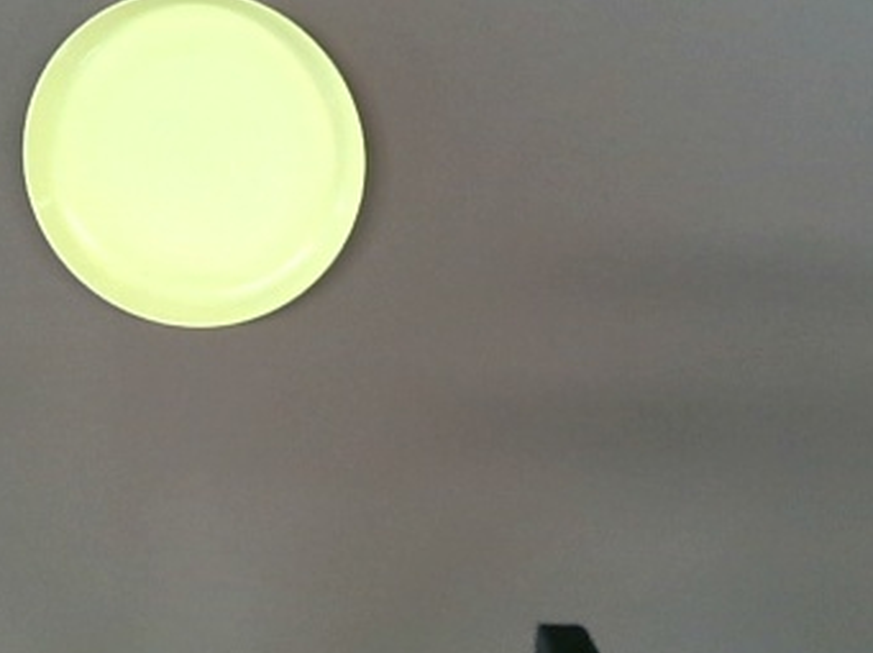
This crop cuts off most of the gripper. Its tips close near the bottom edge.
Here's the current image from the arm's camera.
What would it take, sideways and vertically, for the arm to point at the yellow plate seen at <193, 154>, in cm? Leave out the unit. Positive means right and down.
(-5.5, -8.8)

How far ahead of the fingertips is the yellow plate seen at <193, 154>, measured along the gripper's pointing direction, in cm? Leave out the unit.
39.9

